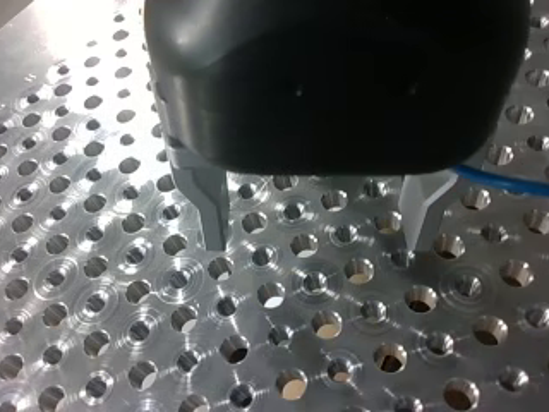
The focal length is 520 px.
point (325, 284) distance to camera = 6.4 inches
point (304, 256) camera depth = 6.6 inches
point (38, 127) camera depth = 9.0 inches
point (287, 287) distance to camera = 6.4 inches
range to point (440, 248) = 6.5 inches
range to point (436, 330) = 5.8 inches
